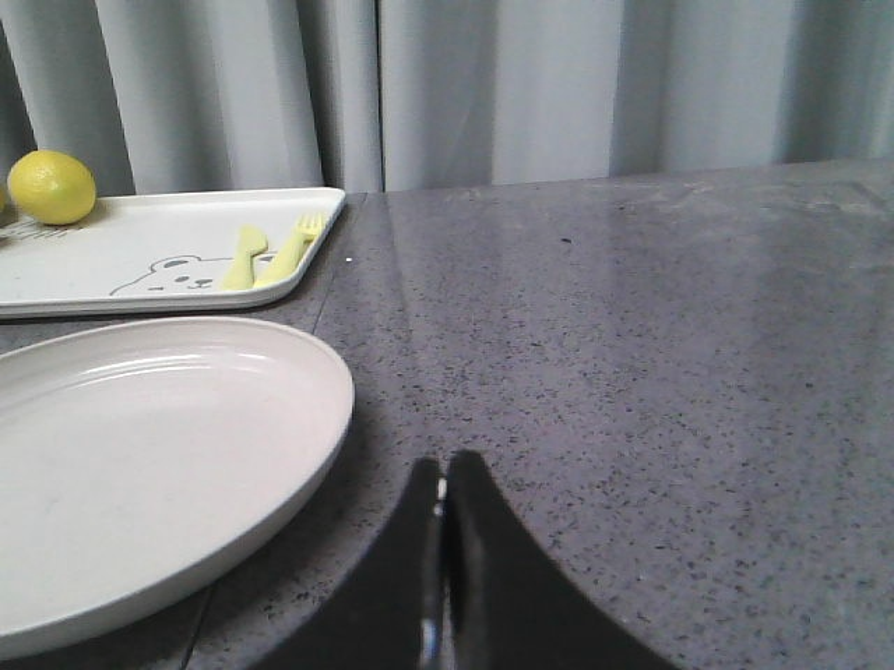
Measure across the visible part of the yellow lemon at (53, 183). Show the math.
Actual span: about 6.1 cm
Opposite edges: (37, 218), (68, 155)
Span in pixels = sqrt((68 - 37)^2 + (218 - 155)^2) = 70 px
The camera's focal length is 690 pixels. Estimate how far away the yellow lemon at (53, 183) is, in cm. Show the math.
Depth = focal length * actual span / span in pixels = 690 * 6.1 / 70 = 60.1 cm
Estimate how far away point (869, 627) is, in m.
0.19
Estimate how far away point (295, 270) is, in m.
0.45
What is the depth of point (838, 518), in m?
0.23
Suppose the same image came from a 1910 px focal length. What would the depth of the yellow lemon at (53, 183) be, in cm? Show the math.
Depth = focal length * actual span / span in pixels = 1910 * 6.1 / 70 = 166.4 cm
